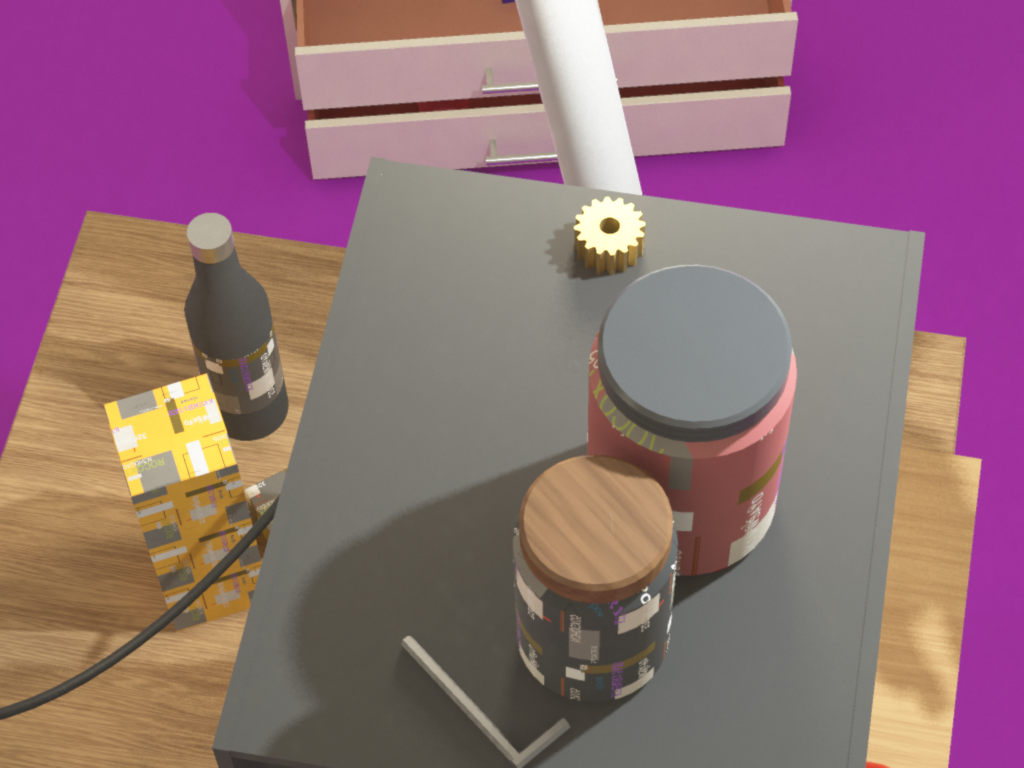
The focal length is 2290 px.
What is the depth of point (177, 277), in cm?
180.5
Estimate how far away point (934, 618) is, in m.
1.637
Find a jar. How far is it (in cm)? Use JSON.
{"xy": [697, 403], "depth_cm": 90.2}
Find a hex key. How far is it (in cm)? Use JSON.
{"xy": [479, 715], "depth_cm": 96.9}
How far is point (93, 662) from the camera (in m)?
1.633
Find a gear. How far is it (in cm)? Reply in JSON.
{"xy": [609, 236], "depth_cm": 108.2}
